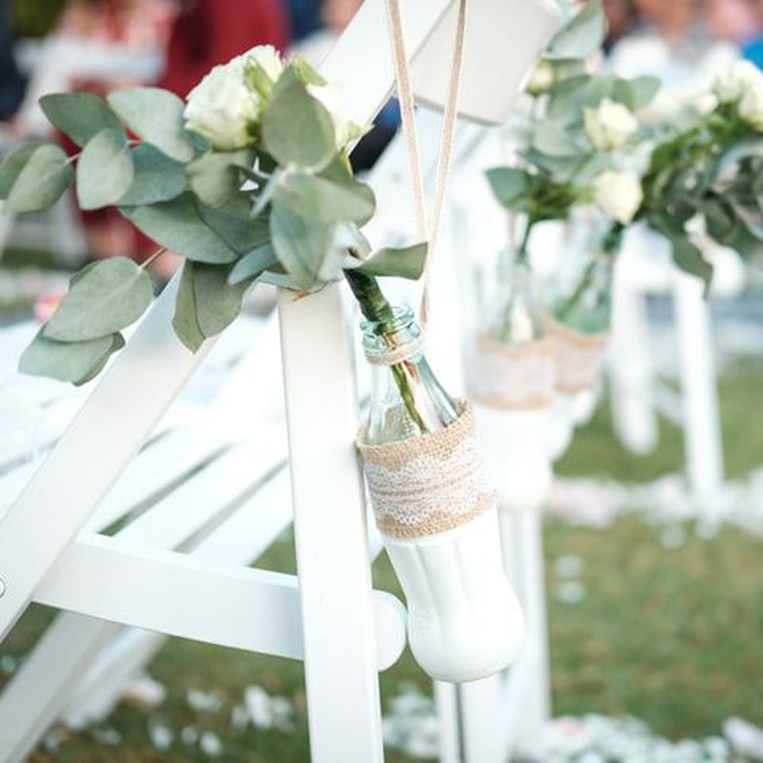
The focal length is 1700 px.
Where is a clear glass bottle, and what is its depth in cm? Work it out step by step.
Pixel: (402, 383)
Edge pixels: (393, 309), (412, 437)
Size in the image = sqrt((412 - 393)^2 + (437 - 309)^2) = 129 px
Physical size: about 6.6 cm
Depth = focal length * physical size / size in the image = 1700 * 6.6 / 129 = 87.0 cm
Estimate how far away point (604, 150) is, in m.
1.067
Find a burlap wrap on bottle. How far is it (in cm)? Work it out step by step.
Pixel: (428, 480)
Edge pixels: (372, 503), (482, 460)
Size in the image = sqrt((482 - 372)^2 + (503 - 460)^2) = 118 px
Physical size: about 5.9 cm
Depth = focal length * physical size / size in the image = 1700 * 5.9 / 118 = 85.0 cm
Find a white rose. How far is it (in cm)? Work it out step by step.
Pixel: (231, 99)
Edge pixels: (204, 135), (271, 46)
Size in the image = sqrt((271 - 204)^2 + (135 - 46)^2) = 111 px
Physical size: about 5.1 cm
Depth = focal length * physical size / size in the image = 1700 * 5.1 / 111 = 78.1 cm
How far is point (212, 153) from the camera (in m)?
0.797
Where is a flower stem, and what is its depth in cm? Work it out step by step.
Pixel: (388, 328)
Edge pixels: (355, 271), (423, 431)
Size in the image = sqrt((423 - 355)^2 + (431 - 271)^2) = 174 px
Physical size: about 8.7 cm
Depth = focal length * physical size / size in the image = 1700 * 8.7 / 174 = 85.0 cm
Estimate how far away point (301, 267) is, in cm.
78.2
